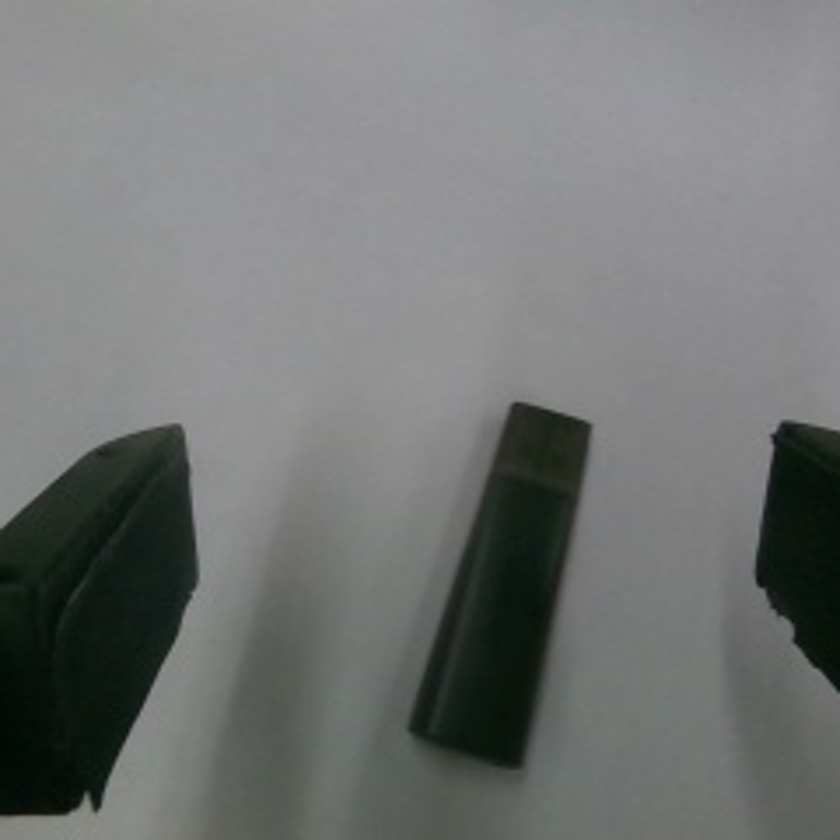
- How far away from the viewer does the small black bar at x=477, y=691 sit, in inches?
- Roughly 4.8 inches
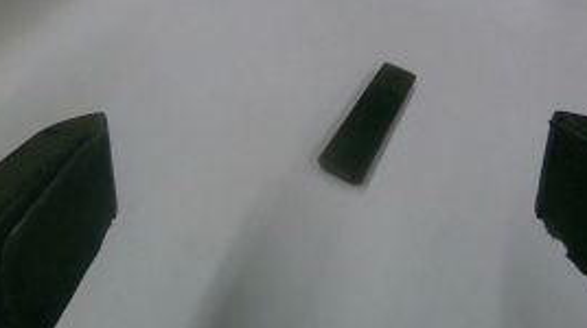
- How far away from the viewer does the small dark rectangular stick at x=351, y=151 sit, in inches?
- Roughly 7.3 inches
